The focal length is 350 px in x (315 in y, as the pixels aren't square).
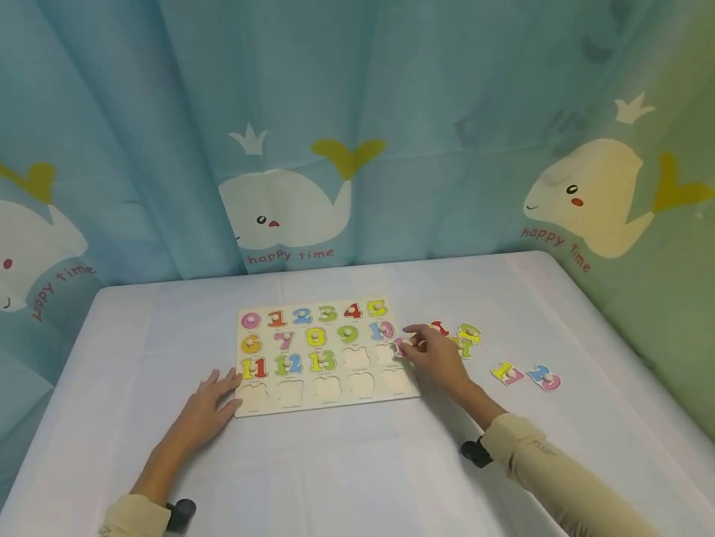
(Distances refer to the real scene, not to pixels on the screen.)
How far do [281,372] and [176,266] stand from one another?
1.057 ft

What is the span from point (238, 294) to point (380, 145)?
40.8cm

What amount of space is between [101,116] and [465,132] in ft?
1.72

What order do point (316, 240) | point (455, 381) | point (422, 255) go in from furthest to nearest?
point (422, 255) > point (316, 240) > point (455, 381)

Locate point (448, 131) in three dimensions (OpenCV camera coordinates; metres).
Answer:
(0.137, -0.232, 0.560)

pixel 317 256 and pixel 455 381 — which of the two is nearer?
pixel 455 381

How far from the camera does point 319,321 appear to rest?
659 mm

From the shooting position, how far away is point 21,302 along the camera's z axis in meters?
0.54

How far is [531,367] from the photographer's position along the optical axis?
62.7 centimetres

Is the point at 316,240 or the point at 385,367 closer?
the point at 385,367

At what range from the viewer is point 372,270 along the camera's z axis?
2.546 feet

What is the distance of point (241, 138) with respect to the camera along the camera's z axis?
462mm

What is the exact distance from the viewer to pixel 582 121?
61.5cm

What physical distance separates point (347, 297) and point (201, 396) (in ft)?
1.10

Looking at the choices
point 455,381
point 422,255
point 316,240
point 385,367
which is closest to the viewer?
point 455,381

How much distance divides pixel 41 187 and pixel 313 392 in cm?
55.5

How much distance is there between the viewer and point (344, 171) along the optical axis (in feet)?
1.91

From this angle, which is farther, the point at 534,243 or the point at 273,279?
the point at 534,243

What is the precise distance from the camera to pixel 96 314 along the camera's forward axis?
62.3 centimetres

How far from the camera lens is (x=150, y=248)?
0.63 metres

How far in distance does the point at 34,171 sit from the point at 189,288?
33.2 cm

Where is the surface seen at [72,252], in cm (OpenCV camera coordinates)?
(-52.3, -3.4, 58.7)

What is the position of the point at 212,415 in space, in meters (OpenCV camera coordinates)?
(-0.205, 0.232, 0.478)
